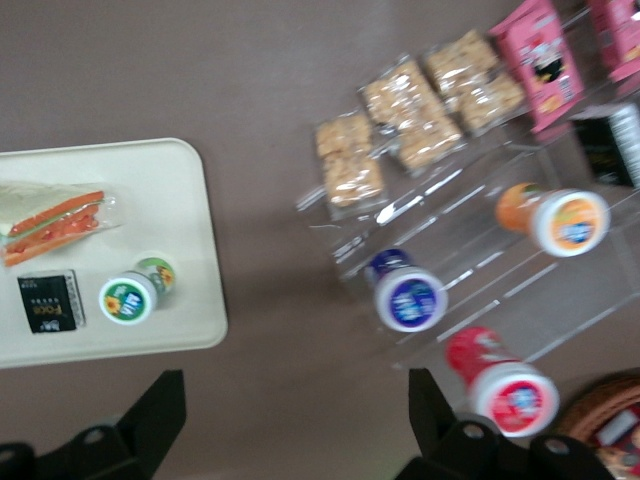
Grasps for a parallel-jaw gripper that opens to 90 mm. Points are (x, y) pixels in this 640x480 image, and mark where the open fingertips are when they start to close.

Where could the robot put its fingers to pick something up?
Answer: [[112, 266], [161, 314]]

